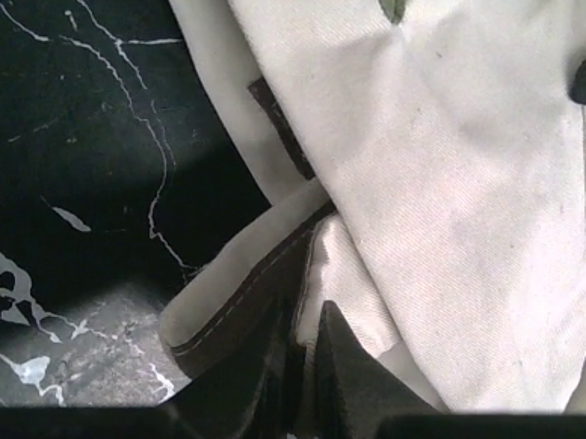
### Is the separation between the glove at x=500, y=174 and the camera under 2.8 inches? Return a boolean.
false

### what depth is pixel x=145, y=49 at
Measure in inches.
roughly 5.8 inches

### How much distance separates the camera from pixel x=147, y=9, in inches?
roughly 5.7 inches

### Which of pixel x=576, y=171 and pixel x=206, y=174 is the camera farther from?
pixel x=576, y=171

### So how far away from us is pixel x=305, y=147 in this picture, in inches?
roughly 5.5 inches

